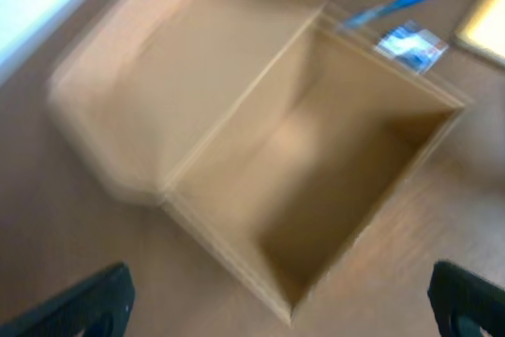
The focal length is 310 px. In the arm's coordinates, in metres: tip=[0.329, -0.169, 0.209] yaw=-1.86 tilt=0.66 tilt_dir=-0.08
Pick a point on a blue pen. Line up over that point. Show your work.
Blue pen: pixel (373, 12)
Going straight down, the gripper lands at: (319, 241)
Error right in the image ≈ 0.063 m
Error up in the image ≈ 0.249 m
Image right, in the arm's axes = (cos(yaw), sin(yaw)) = (cos(-1.86), sin(-1.86)) = (-0.285, -0.958)
Image up, in the arm's axes = (-sin(yaw), cos(yaw)) = (0.958, -0.285)
Move = error right * image right + error up * image up = 0.063 * (-0.285, -0.958) + 0.249 * (0.958, -0.285) = (0.221, -0.131) m
Goal = tip + move = (0.329, -0.169) + (0.221, -0.131) = (0.550, -0.300) m
Length of the move = sqrt(0.221^2 + (-0.131)^2) = 0.257 m
Lined up to begin with (within 0.02 m)? 0.257 >= 0.02, so no
